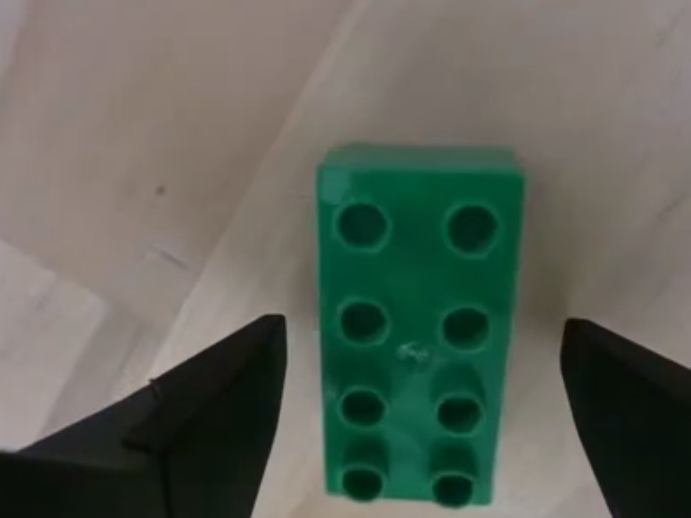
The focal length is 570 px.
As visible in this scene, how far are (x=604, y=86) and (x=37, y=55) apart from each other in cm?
10.6

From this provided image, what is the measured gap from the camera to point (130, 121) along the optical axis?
4.38 inches

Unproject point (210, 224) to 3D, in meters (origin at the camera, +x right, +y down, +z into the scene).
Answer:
(-0.027, -0.007, 0.117)

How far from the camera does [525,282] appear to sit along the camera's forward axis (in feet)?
0.38

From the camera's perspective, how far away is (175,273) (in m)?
0.12

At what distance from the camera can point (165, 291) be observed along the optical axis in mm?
123

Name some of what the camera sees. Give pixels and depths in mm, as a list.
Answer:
- green block (417, 326): 98 mm

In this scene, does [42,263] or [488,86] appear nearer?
[488,86]

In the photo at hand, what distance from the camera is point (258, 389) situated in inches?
3.50

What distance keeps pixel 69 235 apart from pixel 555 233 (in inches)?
3.94

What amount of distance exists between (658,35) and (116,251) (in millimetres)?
113

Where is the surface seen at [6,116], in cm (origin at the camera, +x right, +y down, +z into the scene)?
(-6.7, -2.8, 11.3)

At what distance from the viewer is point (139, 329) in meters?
0.13

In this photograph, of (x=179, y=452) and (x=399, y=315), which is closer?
(x=179, y=452)

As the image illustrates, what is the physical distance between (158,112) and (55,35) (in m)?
0.02

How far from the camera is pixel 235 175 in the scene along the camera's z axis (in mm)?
113

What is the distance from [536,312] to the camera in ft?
0.38

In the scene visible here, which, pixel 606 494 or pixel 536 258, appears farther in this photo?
pixel 536 258
